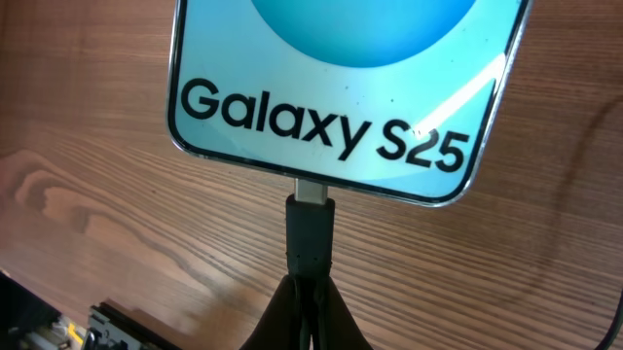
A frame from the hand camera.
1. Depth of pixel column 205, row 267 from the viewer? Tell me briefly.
That's 378 mm.
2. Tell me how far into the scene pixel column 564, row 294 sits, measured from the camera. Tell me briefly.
About 235 mm from the camera.
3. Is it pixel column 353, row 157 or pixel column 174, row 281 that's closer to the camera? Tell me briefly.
Pixel column 353, row 157 is closer.
